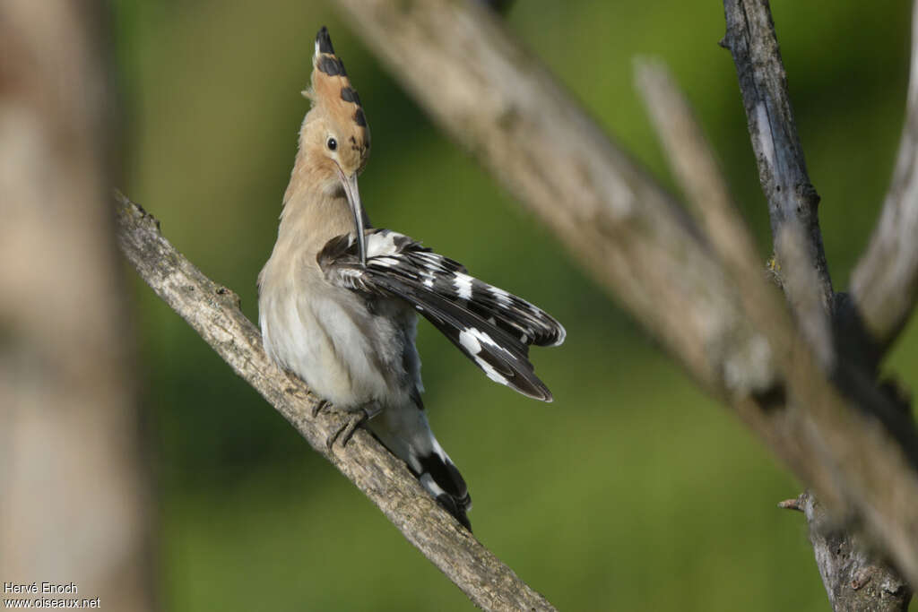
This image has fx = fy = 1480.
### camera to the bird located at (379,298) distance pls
The bird located at (379,298) appears at a camera distance of 0.700 m.

